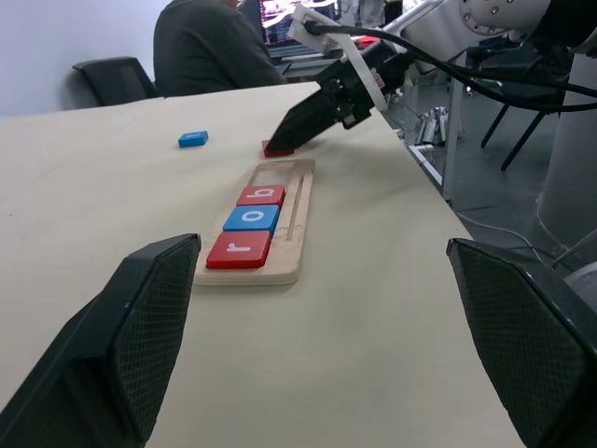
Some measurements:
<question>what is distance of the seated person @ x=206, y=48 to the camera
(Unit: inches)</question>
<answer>37.2 in.</answer>
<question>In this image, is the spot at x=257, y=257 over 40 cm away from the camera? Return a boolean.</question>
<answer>False</answer>
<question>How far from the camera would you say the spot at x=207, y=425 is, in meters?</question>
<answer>0.102 m.</answer>
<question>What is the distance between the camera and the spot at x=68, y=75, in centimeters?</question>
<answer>99.8 cm.</answer>
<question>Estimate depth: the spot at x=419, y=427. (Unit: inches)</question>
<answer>4.1 in.</answer>
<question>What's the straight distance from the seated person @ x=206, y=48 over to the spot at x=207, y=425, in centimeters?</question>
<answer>101.1 cm.</answer>
